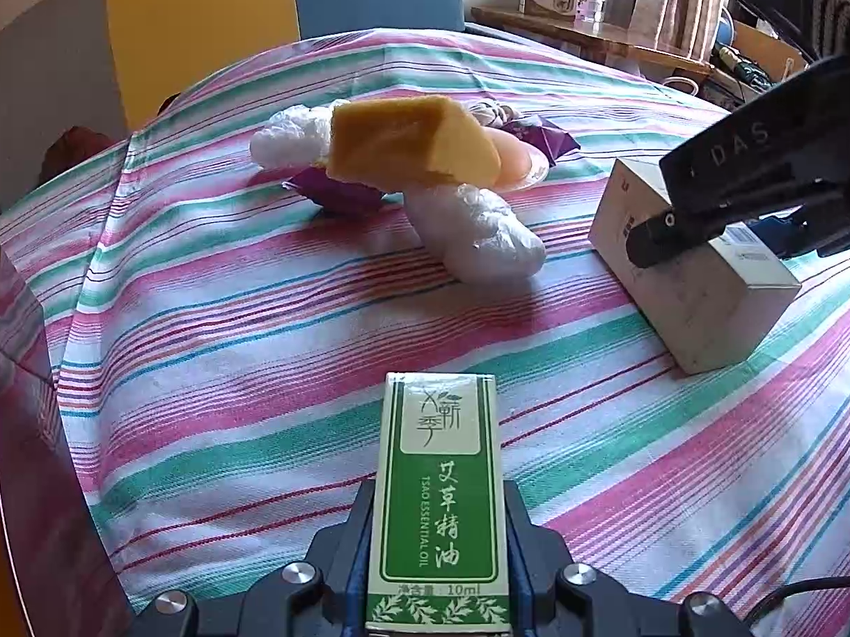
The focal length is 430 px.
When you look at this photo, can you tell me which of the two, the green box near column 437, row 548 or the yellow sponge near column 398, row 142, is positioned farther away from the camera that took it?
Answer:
The yellow sponge.
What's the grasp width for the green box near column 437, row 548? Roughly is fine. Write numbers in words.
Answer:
Thirty millimetres.
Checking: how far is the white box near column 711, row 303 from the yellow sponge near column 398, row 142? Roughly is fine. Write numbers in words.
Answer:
One hundred thirty-nine millimetres.
